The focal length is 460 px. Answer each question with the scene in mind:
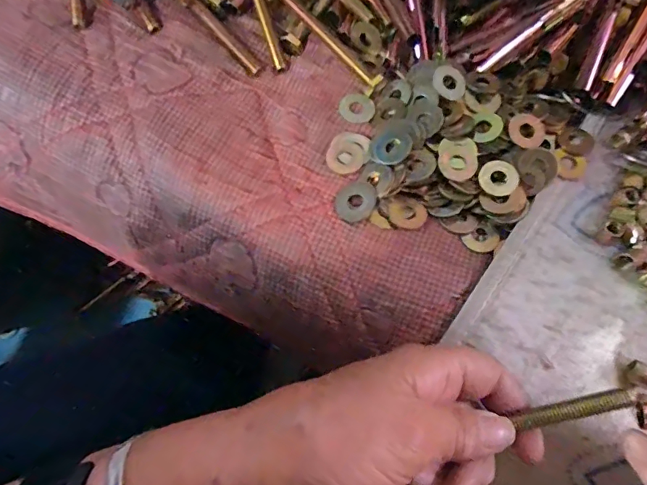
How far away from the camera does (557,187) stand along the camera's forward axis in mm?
277

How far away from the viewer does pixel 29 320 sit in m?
0.68

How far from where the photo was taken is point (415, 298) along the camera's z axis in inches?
10.26

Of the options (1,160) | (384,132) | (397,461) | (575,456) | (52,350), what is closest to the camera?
(397,461)

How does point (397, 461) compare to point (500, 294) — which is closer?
point (397, 461)

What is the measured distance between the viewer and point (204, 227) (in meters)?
0.30

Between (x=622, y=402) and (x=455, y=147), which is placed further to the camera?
(x=455, y=147)

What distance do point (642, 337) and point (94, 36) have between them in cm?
40.4

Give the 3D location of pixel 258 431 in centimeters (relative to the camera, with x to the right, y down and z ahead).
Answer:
(-2.3, 7.0, 17.1)

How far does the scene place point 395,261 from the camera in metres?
0.27

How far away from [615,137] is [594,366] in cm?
15.6

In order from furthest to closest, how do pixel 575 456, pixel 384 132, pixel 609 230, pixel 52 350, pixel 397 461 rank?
pixel 52 350, pixel 384 132, pixel 609 230, pixel 575 456, pixel 397 461

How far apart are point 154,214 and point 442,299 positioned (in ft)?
0.64

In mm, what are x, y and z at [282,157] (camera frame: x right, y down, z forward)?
(-25, -55, 304)

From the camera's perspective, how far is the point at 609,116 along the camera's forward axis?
0.975 ft

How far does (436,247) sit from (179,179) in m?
0.17

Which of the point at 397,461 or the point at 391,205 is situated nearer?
the point at 397,461

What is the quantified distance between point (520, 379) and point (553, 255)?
77mm

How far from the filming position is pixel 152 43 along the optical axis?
0.34 metres

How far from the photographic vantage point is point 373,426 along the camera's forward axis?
0.17 meters

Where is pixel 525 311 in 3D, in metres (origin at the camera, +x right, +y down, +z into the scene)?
(0.116, 0.040, 0.249)

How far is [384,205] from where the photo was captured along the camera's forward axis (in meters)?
0.28

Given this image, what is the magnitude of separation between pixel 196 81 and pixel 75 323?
54.9 centimetres
